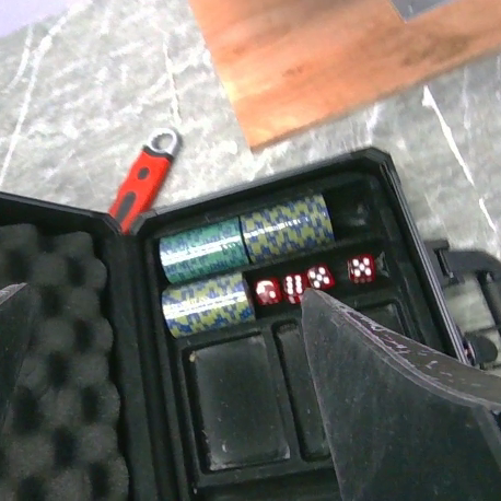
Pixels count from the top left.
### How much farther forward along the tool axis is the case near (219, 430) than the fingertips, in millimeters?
Looking down the gripper's axis, the fingertips are behind the case by 38 millimeters.

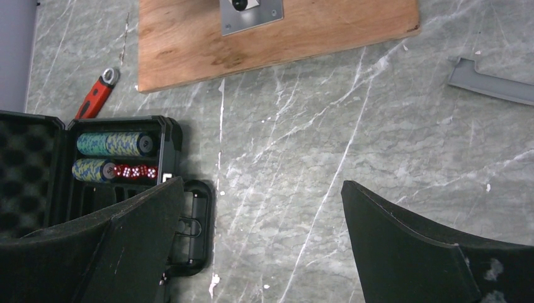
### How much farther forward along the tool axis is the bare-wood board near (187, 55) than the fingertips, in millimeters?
Looking down the gripper's axis, the fingertips are behind the bare-wood board by 321 millimeters.

